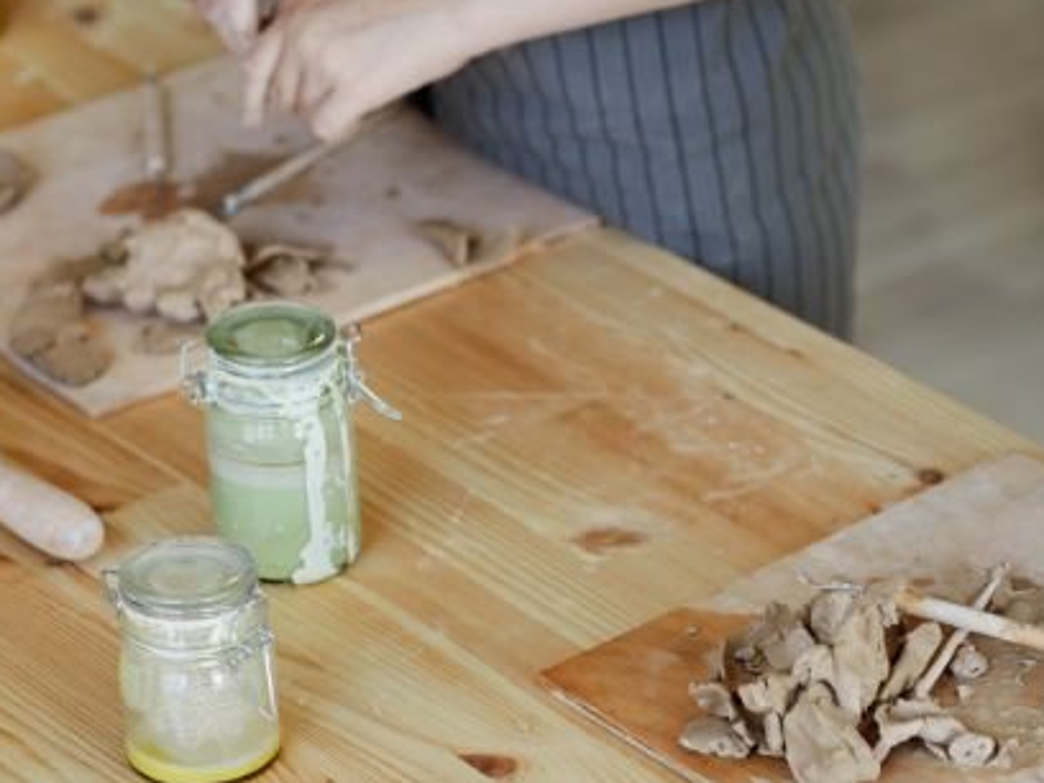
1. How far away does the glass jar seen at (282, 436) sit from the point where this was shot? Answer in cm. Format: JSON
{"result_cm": 217}
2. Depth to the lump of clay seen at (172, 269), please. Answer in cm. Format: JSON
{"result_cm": 243}
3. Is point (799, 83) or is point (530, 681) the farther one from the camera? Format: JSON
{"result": "point (799, 83)"}
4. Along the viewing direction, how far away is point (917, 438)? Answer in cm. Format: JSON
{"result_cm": 231}
